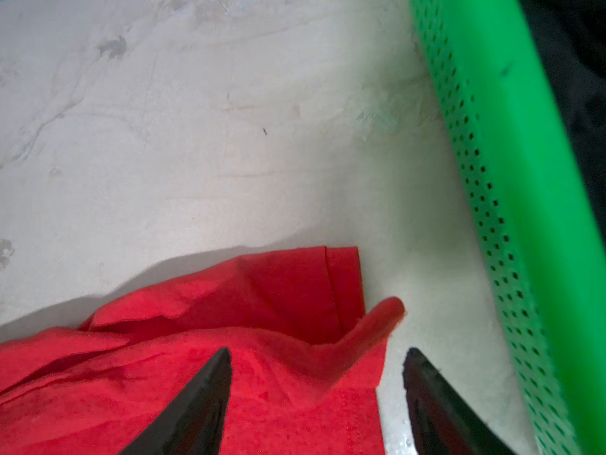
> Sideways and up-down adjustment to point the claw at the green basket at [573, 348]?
Right: 58 millimetres / up: 39 millimetres.
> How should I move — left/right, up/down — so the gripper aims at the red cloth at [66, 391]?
Left: 147 millimetres / down: 61 millimetres.
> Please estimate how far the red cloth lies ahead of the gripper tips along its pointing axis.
33 millimetres.
